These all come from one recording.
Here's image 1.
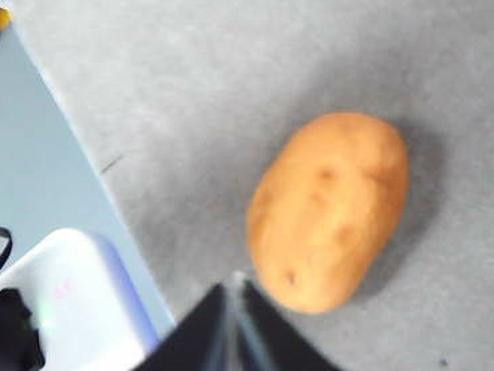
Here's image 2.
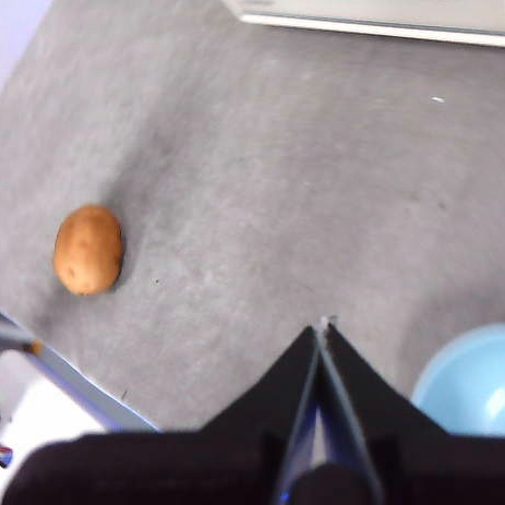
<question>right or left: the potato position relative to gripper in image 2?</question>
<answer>left</answer>
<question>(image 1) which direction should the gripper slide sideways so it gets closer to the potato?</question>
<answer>right</answer>
